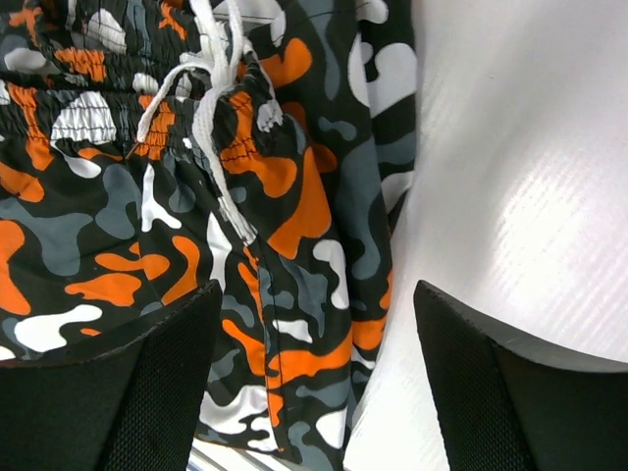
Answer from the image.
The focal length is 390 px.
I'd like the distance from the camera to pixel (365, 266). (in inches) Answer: Roughly 7.2 inches.
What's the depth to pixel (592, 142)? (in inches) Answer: 6.2 inches.
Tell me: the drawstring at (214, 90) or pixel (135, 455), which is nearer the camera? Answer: Should be pixel (135, 455).
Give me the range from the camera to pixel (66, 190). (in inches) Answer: 8.0 inches from the camera.
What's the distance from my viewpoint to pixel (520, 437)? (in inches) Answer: Roughly 2.5 inches from the viewpoint.
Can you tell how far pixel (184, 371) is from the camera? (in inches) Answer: That's 3.6 inches.
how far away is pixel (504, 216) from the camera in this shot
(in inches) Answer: Roughly 7.0 inches from the viewpoint.
